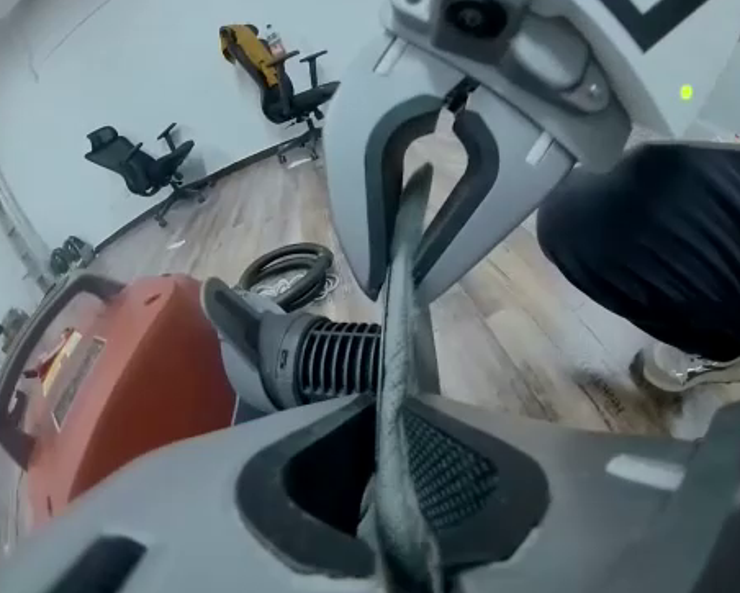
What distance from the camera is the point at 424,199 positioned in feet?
0.410

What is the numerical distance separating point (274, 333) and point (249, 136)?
264.5 centimetres

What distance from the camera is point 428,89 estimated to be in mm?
75

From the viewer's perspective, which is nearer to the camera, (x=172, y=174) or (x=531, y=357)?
(x=531, y=357)

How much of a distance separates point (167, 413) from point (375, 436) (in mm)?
103

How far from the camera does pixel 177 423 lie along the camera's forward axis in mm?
103

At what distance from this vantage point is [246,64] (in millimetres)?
1267

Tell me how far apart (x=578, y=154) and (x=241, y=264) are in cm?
112.0

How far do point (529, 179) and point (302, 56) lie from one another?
2.562 meters

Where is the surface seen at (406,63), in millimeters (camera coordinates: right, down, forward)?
(14, -90, 71)

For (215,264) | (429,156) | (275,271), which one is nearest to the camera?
(275,271)

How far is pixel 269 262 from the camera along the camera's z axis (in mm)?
824

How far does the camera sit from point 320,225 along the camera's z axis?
40.55 inches

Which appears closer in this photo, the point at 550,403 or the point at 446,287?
the point at 446,287

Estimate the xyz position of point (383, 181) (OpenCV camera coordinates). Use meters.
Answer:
(0.006, -0.050, 0.100)

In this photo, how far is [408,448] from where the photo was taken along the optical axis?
3.80 inches

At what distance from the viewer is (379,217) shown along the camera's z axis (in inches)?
4.19

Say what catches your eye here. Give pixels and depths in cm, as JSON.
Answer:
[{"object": "dust bag", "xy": [400, 351], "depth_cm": 11.5}]
